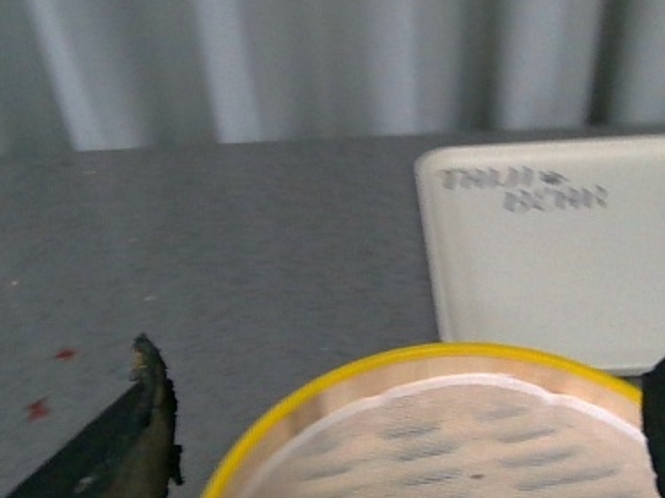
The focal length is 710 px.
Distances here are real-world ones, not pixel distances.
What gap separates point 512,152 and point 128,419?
23.15 inches

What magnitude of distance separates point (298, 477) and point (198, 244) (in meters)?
0.27

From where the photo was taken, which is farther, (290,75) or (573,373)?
(290,75)

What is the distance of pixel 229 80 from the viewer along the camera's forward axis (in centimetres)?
65.8

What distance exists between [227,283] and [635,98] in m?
0.42

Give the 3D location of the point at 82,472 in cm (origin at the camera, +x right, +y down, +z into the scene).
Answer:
(-2.7, 2.4, 7.6)

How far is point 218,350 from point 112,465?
1.232ft

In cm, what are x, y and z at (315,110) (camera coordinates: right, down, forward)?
(-1.6, -13.3, 67.7)

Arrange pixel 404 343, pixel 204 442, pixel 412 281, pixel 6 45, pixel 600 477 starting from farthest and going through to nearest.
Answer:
1. pixel 6 45
2. pixel 412 281
3. pixel 404 343
4. pixel 204 442
5. pixel 600 477

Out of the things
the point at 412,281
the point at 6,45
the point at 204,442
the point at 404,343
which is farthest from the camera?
the point at 6,45

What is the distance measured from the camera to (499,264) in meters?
0.50

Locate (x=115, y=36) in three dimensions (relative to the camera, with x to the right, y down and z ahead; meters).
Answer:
(-0.196, -0.193, 0.638)

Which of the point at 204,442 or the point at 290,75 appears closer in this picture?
the point at 204,442

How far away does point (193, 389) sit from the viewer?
1.381ft

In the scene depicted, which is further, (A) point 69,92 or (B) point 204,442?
(A) point 69,92

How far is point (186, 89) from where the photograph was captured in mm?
669

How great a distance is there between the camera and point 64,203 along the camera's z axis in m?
0.62

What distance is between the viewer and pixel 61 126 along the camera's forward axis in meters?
0.70

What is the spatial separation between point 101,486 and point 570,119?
2.168 ft

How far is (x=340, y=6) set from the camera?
2.025 ft

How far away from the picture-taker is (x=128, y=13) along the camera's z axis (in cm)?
62.5

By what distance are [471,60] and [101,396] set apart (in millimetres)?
435

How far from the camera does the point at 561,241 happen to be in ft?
1.70
